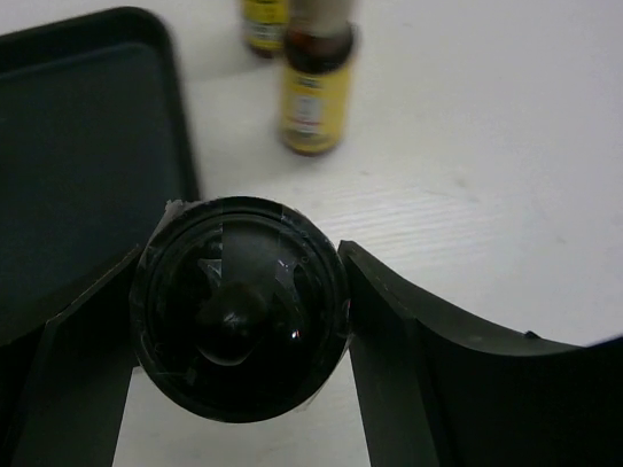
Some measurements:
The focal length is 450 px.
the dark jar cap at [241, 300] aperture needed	0.055m
